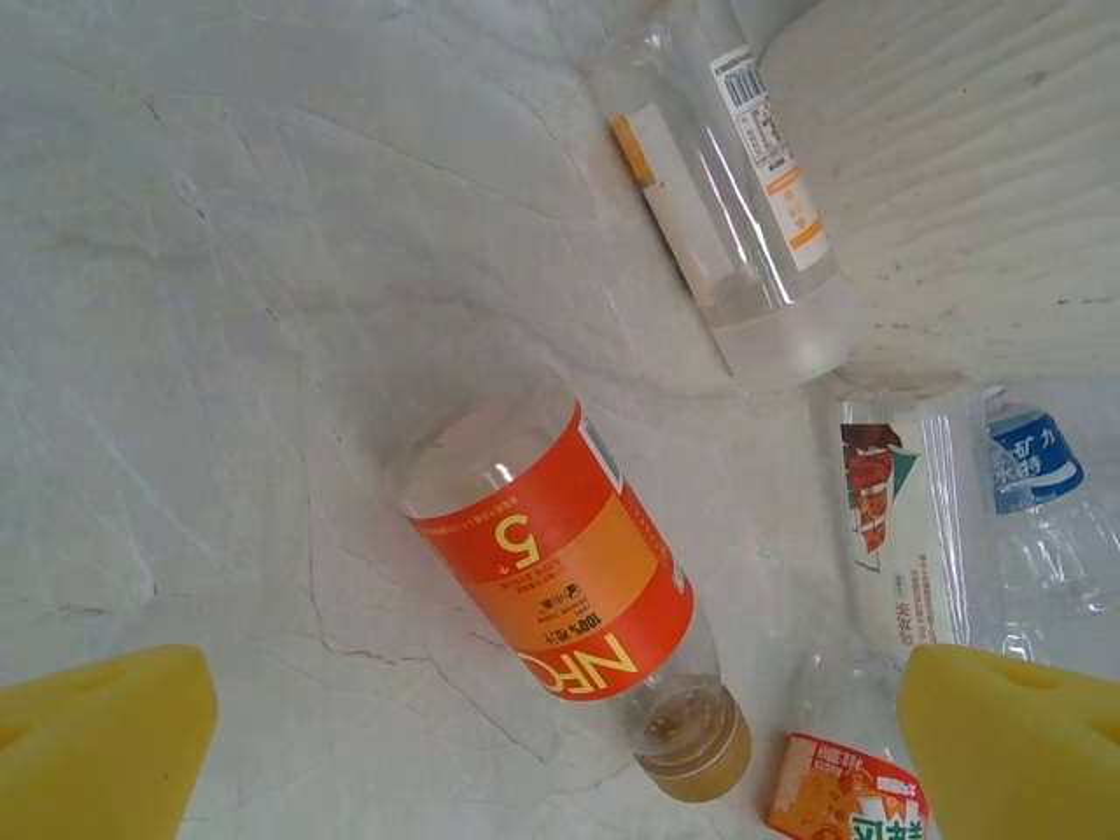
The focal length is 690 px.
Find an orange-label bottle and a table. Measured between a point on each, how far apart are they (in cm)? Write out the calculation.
Orange-label bottle: at (557, 578), depth ≈ 17.9 cm
Table: at (265, 263), depth ≈ 19.6 cm
Offset across the image ≈ 12.0 cm
Depth offset = 19.6 - 17.9 = 1.7 cm
Total distance = √(offset across the image² + depth offset²) = √(12.0² + 1.7²) = 12.1 cm
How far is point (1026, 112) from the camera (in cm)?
24.0
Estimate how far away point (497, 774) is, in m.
0.225
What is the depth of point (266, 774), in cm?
18.3
